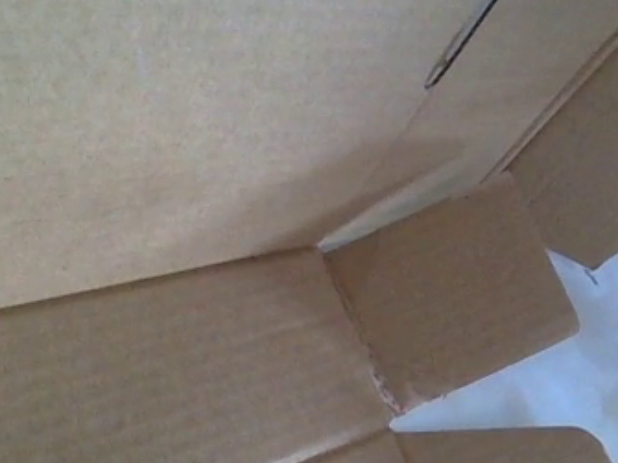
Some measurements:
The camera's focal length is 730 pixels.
d(the spot at [224, 273], the paper box seen at [72, 69]) (mm): 78
camera-to-spot at [91, 356] distance (mm): 147
the spot at [460, 430] distance from the spot at [135, 310] (mm): 85
